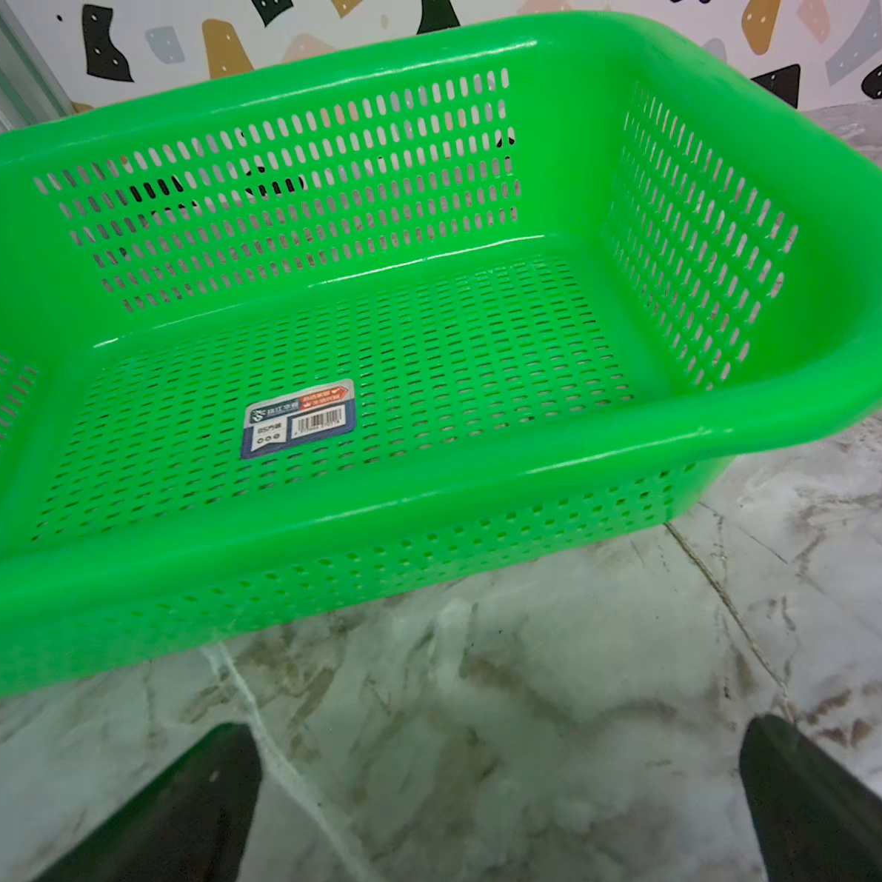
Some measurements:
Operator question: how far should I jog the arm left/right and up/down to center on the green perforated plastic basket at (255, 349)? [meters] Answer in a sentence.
Go 0.135 m to the left and 0.014 m up.
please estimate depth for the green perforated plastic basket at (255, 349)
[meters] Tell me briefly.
0.273 m.
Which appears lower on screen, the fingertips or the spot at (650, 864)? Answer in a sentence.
In the 2D image, the spot at (650, 864) appears lower than the fingertips.
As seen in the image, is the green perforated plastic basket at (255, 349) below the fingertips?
No.
